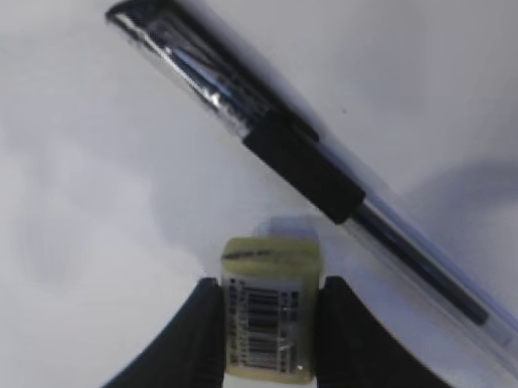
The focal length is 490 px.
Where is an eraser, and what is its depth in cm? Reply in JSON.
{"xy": [269, 321], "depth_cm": 10.7}
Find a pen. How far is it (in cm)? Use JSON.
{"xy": [351, 209], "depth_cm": 11.5}
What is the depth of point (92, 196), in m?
0.133
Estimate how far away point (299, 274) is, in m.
0.103
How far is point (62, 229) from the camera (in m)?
0.138
